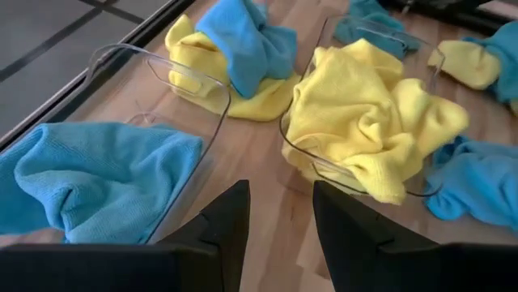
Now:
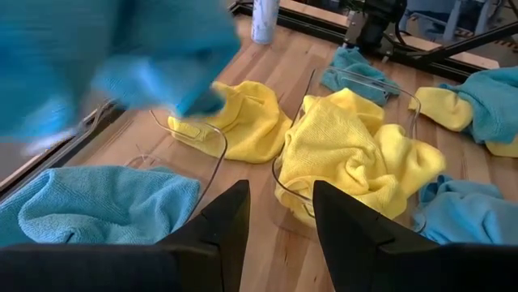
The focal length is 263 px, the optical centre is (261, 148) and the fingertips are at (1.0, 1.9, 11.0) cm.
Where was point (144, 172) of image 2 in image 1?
[144, 129]
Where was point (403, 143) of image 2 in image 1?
[422, 100]
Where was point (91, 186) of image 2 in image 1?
[88, 142]
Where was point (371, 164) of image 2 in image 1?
[387, 121]
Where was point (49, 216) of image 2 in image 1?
[46, 172]
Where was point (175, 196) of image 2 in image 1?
[176, 153]
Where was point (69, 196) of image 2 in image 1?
[65, 153]
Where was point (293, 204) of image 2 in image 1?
[301, 163]
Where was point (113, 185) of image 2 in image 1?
[112, 142]
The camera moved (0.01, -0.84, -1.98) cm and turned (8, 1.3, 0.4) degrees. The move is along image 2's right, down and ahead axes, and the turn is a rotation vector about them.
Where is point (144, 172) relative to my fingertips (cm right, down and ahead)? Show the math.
Same point in image 1: (144, 129)
Lens distortion: small
Without the rotation = (144, 129) rotated by (-8, -1.3, -0.4) degrees = (137, 167)
Parallax in x = 137 - 144 = -7 px, too small to triangulate
Estimated depth: about 31.1 cm
Right of the camera = (x - centre x) * depth / focal length = (144 - 261) * 31.1 / 263 = -13.8 cm
Down from the camera = (y - centre y) * depth / focal length = (172 - 148) * 31.1 / 263 = 2.8 cm
From the fingertips = (right, down, depth) - fingertips = (-13.8, 2.8, 31.1) - (1.0, 1.9, 11.0) = (-14.8, 0.9, 20.1) cm
Would the fingertips close on that exact spot? no
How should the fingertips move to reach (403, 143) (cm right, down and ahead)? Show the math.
Same point in image 1: (422, 100)
Lens distortion: small
Without the rotation = (422, 100) rotated by (-8, -1.3, -0.4) degrees = (411, 137)
Parallax in x = 411 - 403 = 8 px, too small to triangulate
Estimated depth: about 31.9 cm
Right of the camera: about 17.4 cm
Down from the camera: about -0.6 cm
From the fingertips = (right, down, depth) - fingertips = (17.4, -0.6, 31.9) - (1.0, 1.9, 11.0) = (16.4, -2.5, 20.9) cm
Would the fingertips close on that exact spot? no
